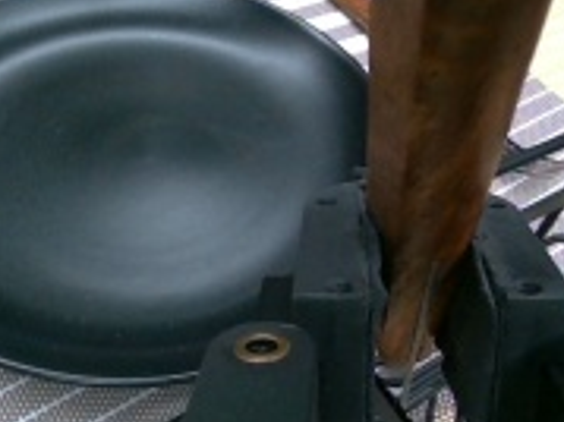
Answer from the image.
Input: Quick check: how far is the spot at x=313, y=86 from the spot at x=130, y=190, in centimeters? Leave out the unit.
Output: 9.7
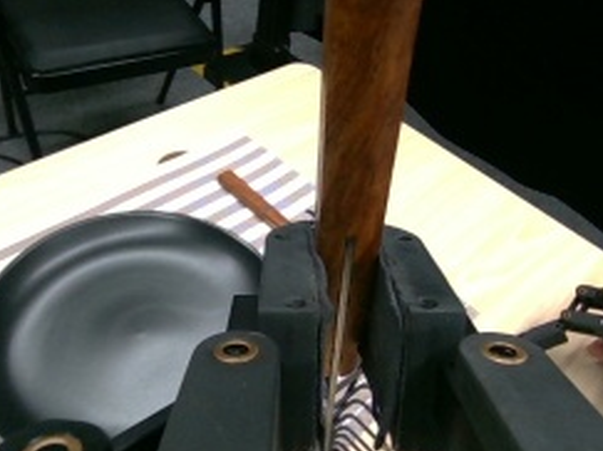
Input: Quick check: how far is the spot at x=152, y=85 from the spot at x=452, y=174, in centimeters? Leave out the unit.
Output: 129.7
